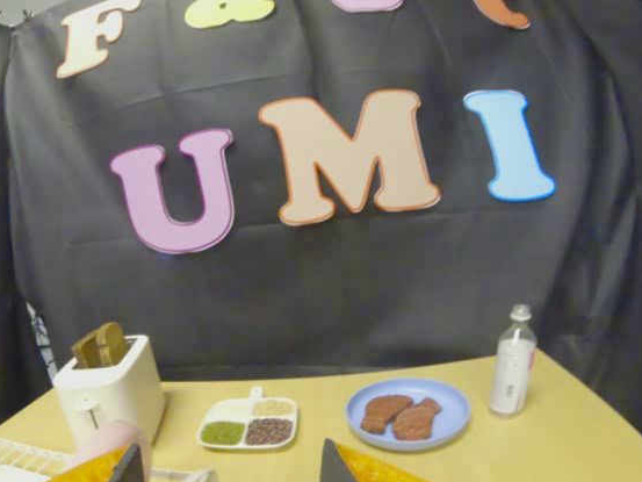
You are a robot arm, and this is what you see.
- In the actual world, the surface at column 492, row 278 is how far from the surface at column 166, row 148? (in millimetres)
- 820 mm.
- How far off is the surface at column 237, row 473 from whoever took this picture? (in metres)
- 0.408 m.
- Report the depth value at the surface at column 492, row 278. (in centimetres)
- 79.1 cm.
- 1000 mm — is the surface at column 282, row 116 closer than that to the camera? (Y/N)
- Y.
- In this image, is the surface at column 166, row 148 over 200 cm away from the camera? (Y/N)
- N.
